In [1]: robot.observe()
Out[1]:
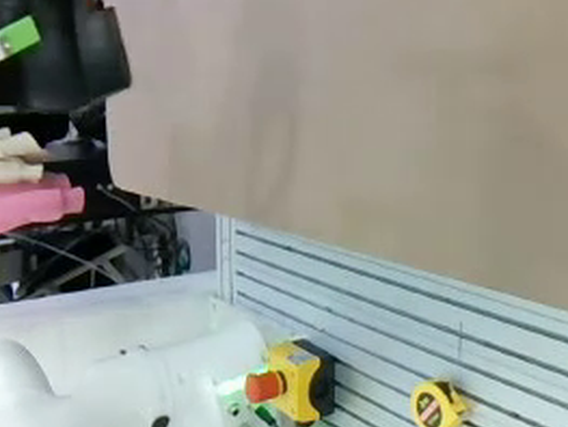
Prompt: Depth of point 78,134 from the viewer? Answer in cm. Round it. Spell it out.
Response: two hundred five centimetres

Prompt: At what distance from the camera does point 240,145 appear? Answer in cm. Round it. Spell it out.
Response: eighty centimetres

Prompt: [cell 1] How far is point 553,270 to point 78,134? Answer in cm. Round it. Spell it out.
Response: one hundred seventy-six centimetres

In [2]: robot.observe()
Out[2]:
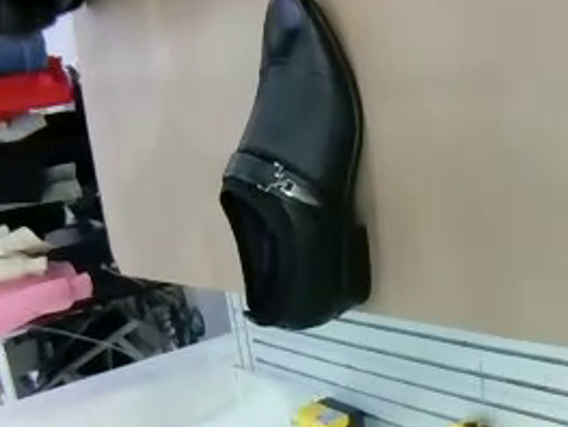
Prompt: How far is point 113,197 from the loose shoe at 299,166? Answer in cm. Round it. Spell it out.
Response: fifty-seven centimetres

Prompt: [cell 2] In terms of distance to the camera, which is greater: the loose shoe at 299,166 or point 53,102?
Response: point 53,102

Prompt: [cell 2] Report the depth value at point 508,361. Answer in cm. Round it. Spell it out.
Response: seventy-two centimetres

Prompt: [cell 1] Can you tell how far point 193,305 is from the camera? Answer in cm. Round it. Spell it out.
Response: two hundred twenty-eight centimetres

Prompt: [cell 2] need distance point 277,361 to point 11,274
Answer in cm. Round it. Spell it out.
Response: one hundred nine centimetres

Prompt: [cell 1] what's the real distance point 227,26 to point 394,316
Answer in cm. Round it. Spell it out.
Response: thirty-six centimetres

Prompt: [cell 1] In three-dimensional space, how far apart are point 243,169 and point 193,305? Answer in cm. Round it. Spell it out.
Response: one hundred fifty-two centimetres

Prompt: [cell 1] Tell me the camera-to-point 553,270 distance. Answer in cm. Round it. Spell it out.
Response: forty-seven centimetres

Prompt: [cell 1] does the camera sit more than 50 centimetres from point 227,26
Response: yes

